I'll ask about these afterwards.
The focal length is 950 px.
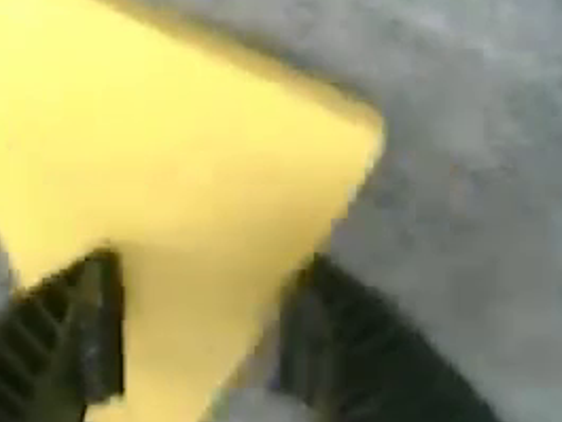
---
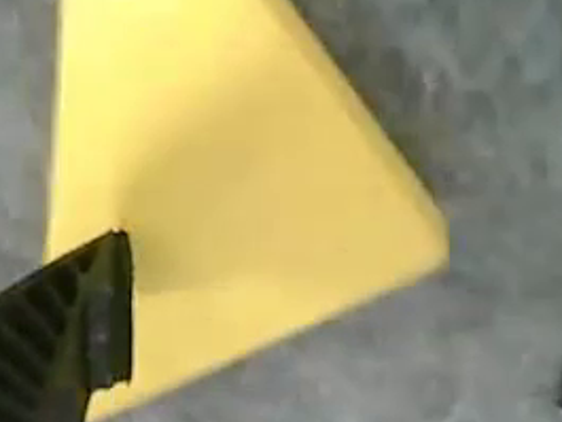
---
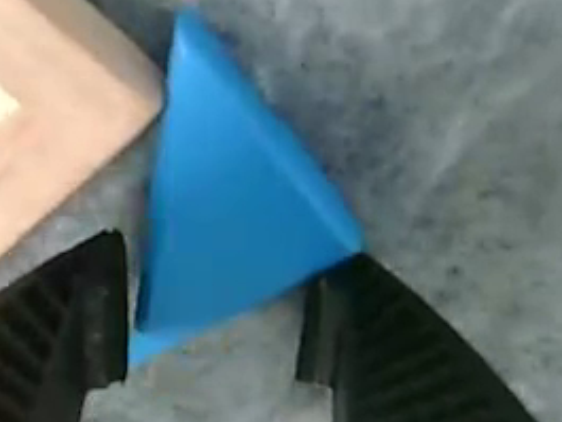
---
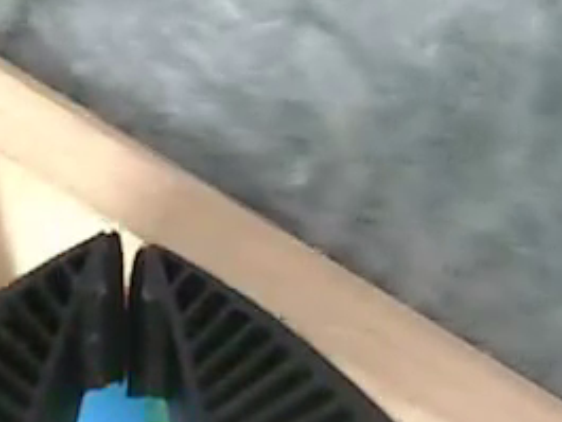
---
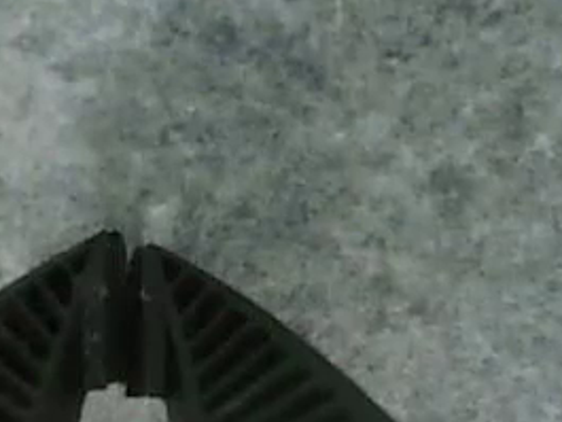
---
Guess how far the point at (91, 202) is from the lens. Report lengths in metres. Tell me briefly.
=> 0.121 m.
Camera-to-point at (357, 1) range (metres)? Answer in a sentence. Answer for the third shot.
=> The depth is 0.103 m.
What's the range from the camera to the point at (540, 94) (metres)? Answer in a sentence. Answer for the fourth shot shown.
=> It's roughly 0.144 m from the lens.
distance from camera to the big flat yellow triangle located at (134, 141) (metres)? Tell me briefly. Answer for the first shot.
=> Maybe 0.109 m.
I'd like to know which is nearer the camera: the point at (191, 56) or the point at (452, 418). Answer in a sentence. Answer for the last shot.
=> It looks like the point at (191, 56) is nearer.
